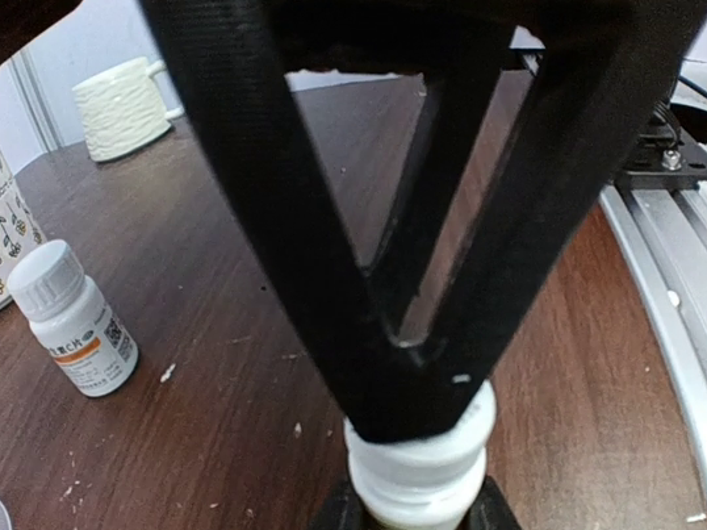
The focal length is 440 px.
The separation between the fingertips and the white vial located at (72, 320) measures 130 mm.
